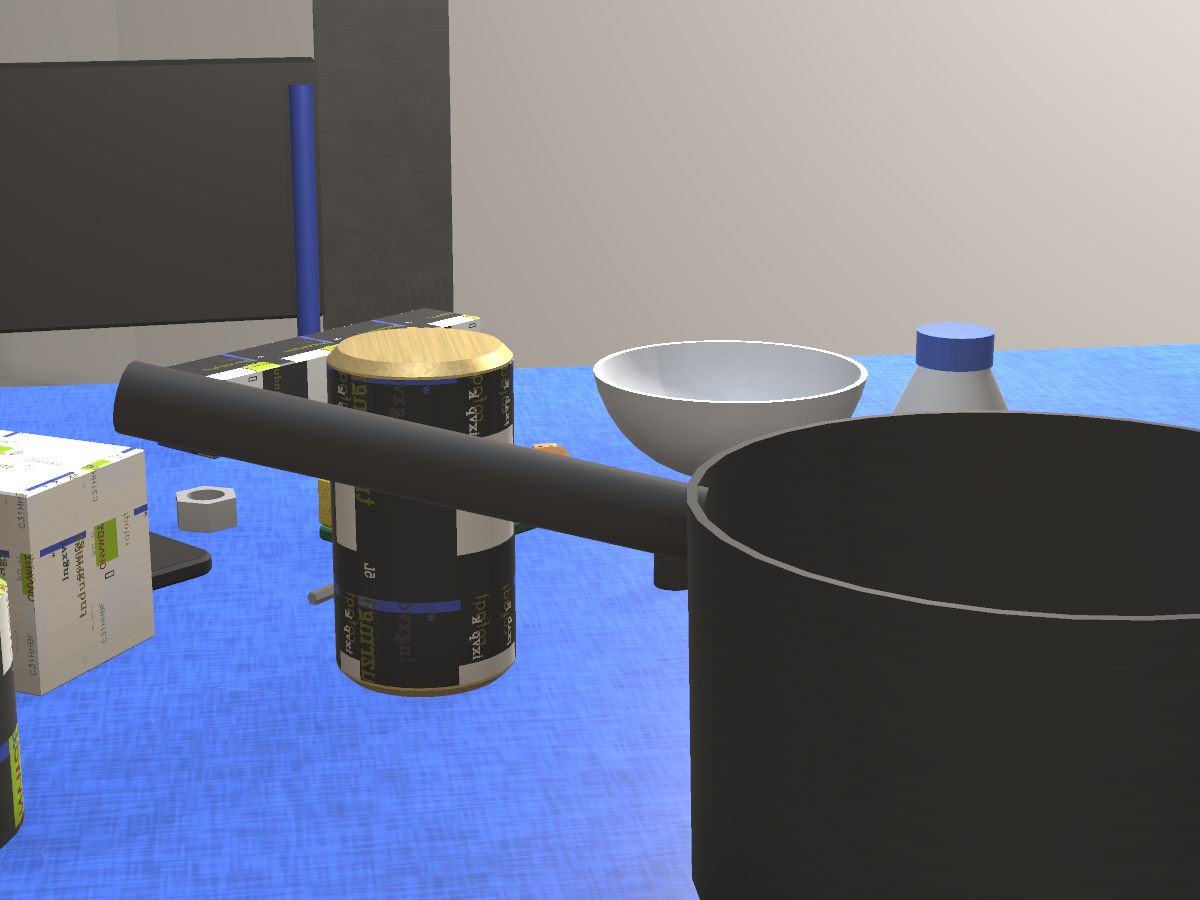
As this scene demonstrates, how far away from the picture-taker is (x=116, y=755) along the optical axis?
2.302ft

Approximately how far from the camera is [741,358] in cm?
109.7

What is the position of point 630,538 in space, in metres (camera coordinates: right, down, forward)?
(0.009, 0.025, 0.599)

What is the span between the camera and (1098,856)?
0.512 m

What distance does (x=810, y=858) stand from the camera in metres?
0.544

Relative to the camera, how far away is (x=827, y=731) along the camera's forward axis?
1.741 feet

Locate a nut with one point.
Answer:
(206, 509)

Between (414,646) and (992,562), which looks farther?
(414,646)

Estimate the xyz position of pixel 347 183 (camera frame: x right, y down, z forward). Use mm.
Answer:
(-444, -469, 3714)

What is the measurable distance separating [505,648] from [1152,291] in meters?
2.695

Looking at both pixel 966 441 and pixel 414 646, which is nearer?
pixel 966 441

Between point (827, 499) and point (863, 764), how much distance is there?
0.163 metres

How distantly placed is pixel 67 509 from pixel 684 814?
25.3 centimetres

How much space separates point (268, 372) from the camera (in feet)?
3.521

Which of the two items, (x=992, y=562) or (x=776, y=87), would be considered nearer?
(x=992, y=562)

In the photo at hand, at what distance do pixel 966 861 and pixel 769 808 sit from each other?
57 millimetres

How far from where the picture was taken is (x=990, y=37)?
332.0cm

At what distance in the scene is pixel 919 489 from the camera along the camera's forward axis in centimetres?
68.8
